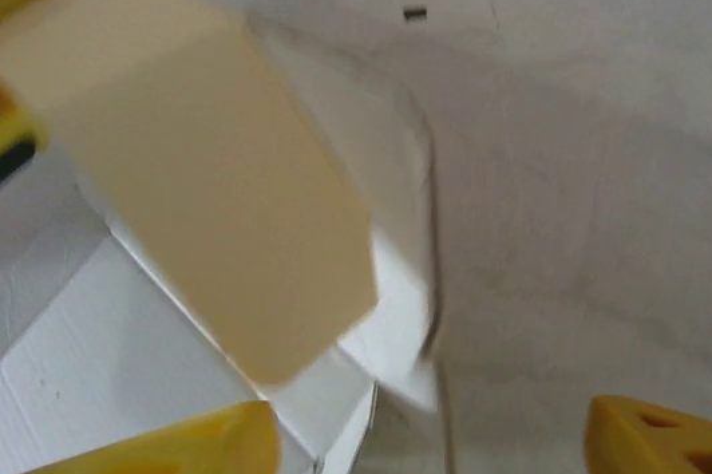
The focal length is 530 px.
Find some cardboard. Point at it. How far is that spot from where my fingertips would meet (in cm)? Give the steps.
Where the fingertips would meet: at (430, 429), depth: about 9.3 cm
Cardboard: at (153, 85), depth: about 8.5 cm
Forward = object depth - fingertip depth = 8.5 - 9.3 = -0.8 cm
Right of the fingertips: about -4.5 cm
Down from the fingertips: about -5.9 cm
Distance = sqrt(forward^2 + right^2 + down^2) = sqrt((-0.8)^2 + (-4.5)^2 + (-5.9)^2) = 7.5 cm
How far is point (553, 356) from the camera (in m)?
0.188
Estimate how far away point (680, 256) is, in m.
0.187
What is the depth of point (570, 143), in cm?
22.1
